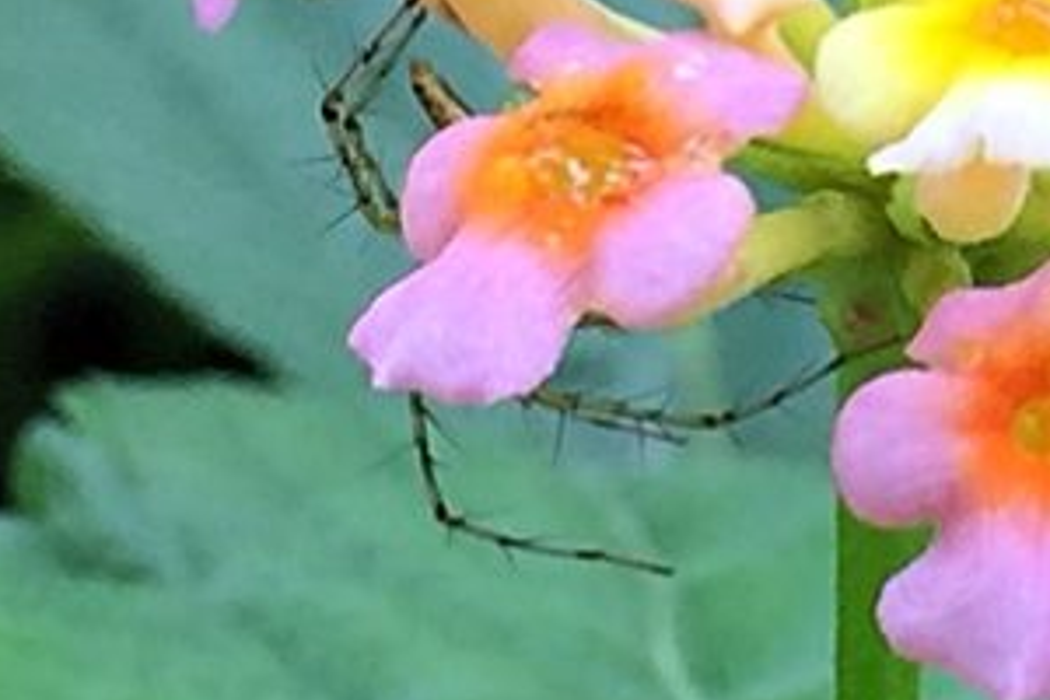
<question>Determine whether the green leaf at [600, 680] is positioned at a distance of less than 6.8 centimeters from the camera.</question>
<answer>No.</answer>
<question>Camera-wise, point [134, 194] or the spider, which is closer?</question>
<answer>Comparing point [134, 194] and the spider, the smaller distance from the camera belongs to the spider.</answer>
<question>Find the distance between the spider at [558, 404] and the green stem at [869, 659].</question>
<answer>Taking depth into account, the spider at [558, 404] and the green stem at [869, 659] are 0.7 centimeters apart.</answer>
<question>Is it point [561, 145] or point [54, 519] that's farther from the camera?</question>
<answer>Of the two, point [561, 145] and point [54, 519], the farther is point [54, 519].</answer>
<question>What's the distance from my viewpoint to the green stem at [869, 659]?</question>
<answer>The green stem at [869, 659] has a depth from the camera of 9.8 centimeters.</answer>
